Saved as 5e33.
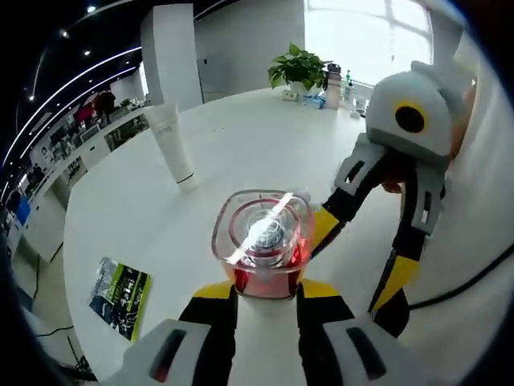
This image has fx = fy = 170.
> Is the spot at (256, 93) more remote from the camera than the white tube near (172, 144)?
Yes.
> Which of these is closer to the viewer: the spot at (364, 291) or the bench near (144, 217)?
The spot at (364, 291) is nearer.
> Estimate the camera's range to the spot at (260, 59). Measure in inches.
Depth: 76.9 inches.
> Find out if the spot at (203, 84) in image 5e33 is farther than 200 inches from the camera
No.
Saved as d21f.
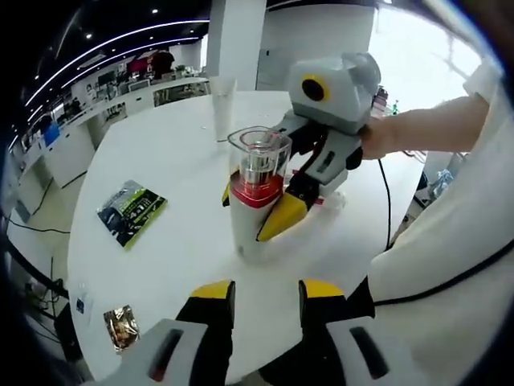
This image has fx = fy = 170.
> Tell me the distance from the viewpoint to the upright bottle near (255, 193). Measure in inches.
I'd say 5.0 inches.
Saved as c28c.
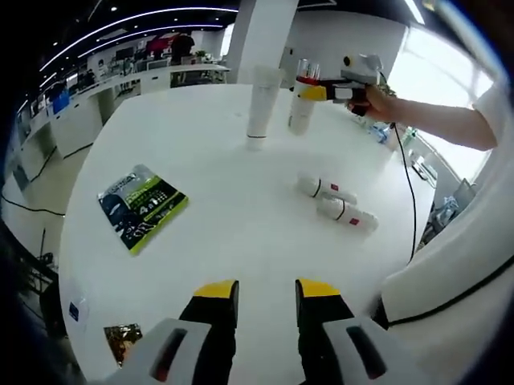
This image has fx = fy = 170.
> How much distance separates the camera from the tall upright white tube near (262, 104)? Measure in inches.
Somewhere near 11.1 inches.
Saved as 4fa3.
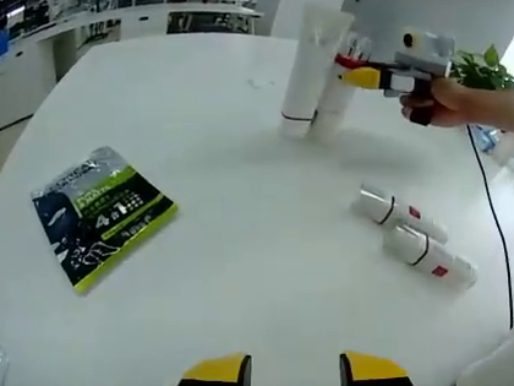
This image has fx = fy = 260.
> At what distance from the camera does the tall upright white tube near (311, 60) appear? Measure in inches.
It's 10.7 inches away.
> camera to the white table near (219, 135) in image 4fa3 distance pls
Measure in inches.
The white table near (219, 135) in image 4fa3 sits about 13.0 inches away.
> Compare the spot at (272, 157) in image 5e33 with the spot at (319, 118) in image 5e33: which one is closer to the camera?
The spot at (272, 157) in image 5e33 is nearer.
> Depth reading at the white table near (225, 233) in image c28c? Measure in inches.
8.6 inches or so.
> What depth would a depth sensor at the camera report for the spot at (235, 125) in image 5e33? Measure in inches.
It's 22.8 inches away.
